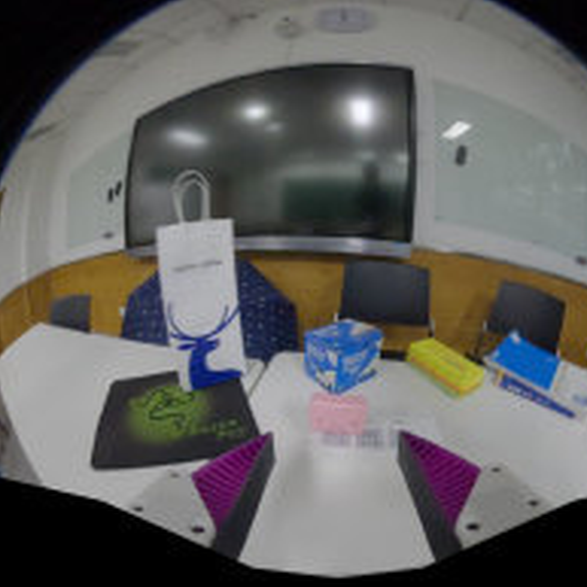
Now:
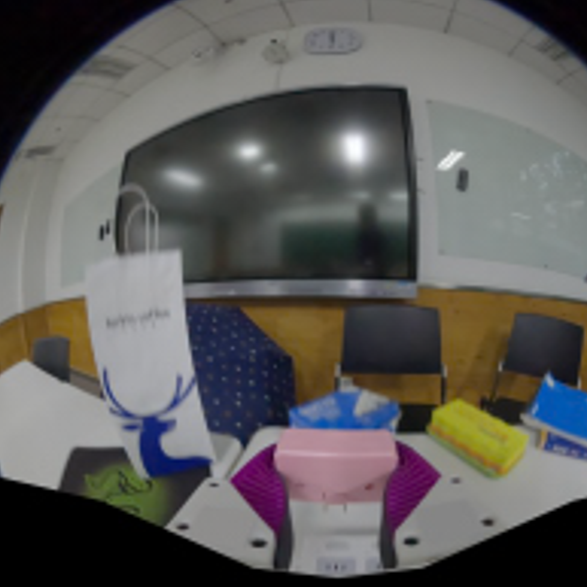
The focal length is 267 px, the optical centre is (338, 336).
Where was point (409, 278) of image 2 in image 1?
[404, 239]
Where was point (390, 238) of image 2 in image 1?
[390, 200]
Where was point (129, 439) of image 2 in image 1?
[181, 357]
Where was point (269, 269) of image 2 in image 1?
[277, 225]
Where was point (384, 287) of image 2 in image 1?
[381, 246]
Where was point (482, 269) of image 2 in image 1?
[474, 237]
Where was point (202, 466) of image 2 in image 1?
[234, 379]
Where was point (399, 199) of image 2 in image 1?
[401, 165]
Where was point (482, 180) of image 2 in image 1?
[480, 158]
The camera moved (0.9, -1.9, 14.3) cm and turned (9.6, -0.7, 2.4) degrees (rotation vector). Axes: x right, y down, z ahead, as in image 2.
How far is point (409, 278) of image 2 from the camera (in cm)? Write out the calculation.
Same point in image 1: (404, 239)
Lens distortion: too large to triangulate
Estimated depth ≈ 119.0 cm
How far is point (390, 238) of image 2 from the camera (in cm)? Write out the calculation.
Same point in image 1: (390, 200)
Lens distortion: too large to triangulate
Estimated depth ≈ 114.2 cm
